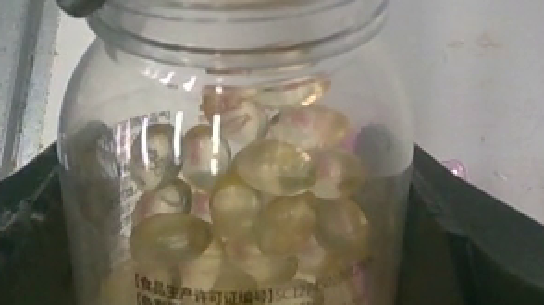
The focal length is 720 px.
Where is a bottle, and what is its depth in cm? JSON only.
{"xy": [235, 132], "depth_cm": 8.3}
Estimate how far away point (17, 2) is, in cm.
36.5
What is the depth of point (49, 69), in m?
0.350
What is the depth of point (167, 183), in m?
0.086
